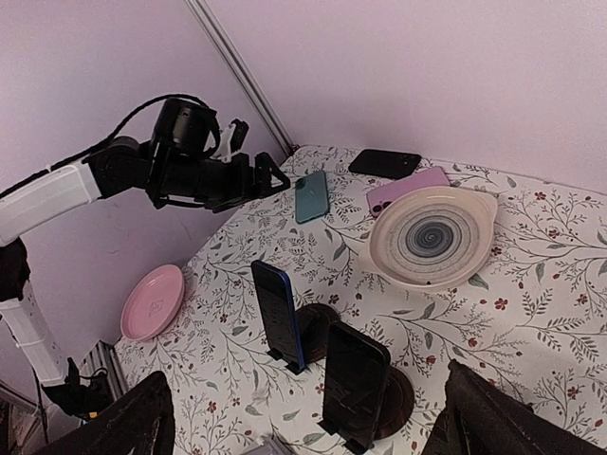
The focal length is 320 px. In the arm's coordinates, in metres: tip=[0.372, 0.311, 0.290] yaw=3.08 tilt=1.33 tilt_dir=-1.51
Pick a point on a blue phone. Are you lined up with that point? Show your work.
Blue phone: pixel (272, 283)
Where the gripper would land, going straight down: below the image
Offset right in the image ≈ -0.117 m
Offset up in the image ≈ 0.198 m
Image right, in the arm's axes = (cos(yaw), sin(yaw)) = (cos(3.08), sin(3.08)) = (-0.998, 0.062)
Image up, in the arm's axes = (-sin(yaw), cos(yaw)) = (-0.062, -0.998)
Move = offset right × image right + offset up × image up = -0.117 × (-0.998, 0.062) + 0.198 × (-0.062, -0.998) = (0.104, -0.205) m
New position = tip + move = (0.372, 0.311) + (0.104, -0.205) = (0.476, 0.106) m
Distance to move = √(0.104² + (-0.205)²) = 0.230 m
Lined up (within 0.02 m)? 0.230 ≥ 0.02, so no
